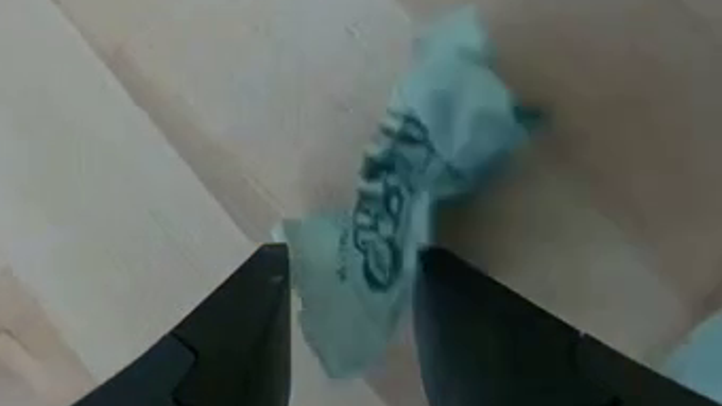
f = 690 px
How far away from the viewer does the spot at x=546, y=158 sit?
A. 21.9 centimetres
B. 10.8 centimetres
B. 10.8 centimetres
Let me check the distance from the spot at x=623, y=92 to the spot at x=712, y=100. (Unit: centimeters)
1.2 centimetres
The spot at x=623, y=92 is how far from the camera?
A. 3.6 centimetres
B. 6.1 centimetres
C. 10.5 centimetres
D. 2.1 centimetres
C. 10.5 centimetres
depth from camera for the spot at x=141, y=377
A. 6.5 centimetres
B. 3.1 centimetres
A. 6.5 centimetres
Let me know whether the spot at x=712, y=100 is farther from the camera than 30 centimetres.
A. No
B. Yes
A. No
